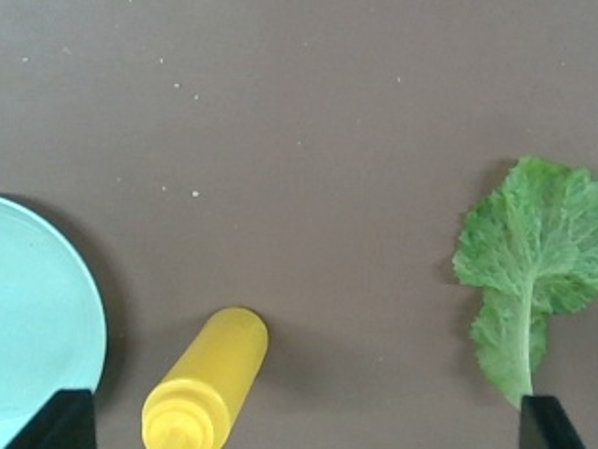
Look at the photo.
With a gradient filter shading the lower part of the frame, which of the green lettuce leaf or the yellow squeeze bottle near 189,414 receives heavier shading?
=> the yellow squeeze bottle
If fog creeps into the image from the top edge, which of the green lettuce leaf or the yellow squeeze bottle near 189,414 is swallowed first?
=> the green lettuce leaf
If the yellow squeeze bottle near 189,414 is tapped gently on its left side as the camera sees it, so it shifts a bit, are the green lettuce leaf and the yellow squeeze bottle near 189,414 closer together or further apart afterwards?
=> closer together
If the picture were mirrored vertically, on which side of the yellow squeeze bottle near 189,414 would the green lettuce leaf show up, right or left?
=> right
